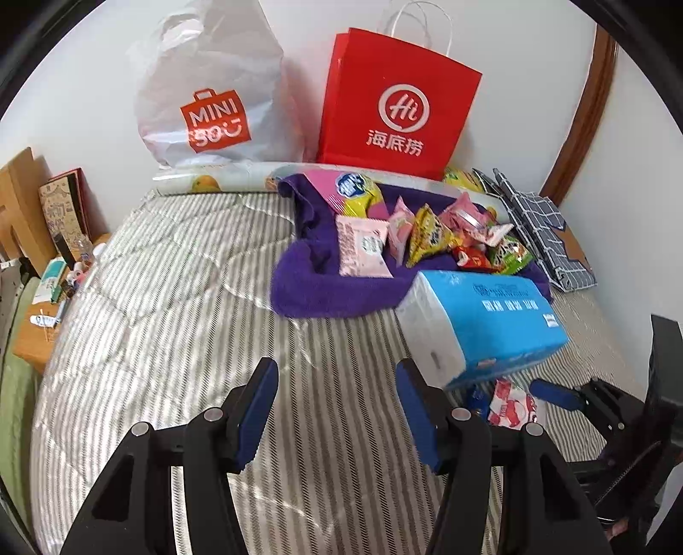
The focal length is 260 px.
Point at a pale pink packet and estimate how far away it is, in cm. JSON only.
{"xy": [361, 235], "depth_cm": 25.5}
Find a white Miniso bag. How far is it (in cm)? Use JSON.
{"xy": [214, 100], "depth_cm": 24.4}
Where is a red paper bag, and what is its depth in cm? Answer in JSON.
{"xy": [397, 99], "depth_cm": 31.2}
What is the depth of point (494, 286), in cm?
19.5
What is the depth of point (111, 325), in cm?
16.7
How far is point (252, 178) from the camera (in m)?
0.321
